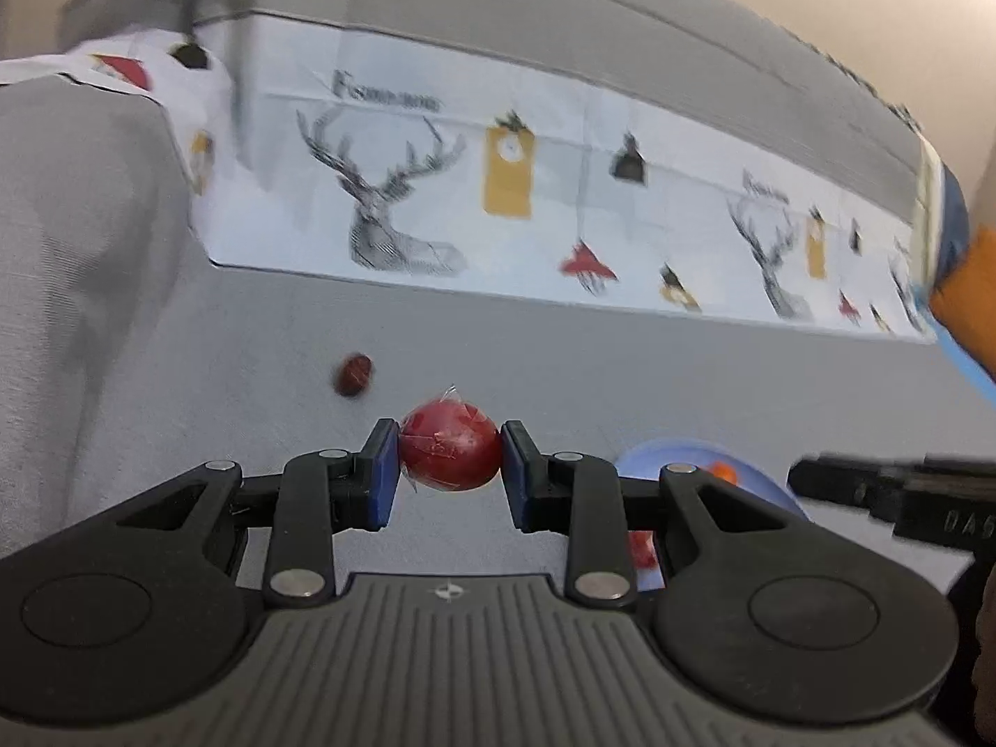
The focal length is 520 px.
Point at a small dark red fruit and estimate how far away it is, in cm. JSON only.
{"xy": [354, 375], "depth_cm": 35.3}
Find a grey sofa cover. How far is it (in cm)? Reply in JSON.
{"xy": [608, 371], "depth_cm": 46.8}
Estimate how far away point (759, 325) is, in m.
0.646
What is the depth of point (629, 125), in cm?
64.2
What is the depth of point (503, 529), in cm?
29.5
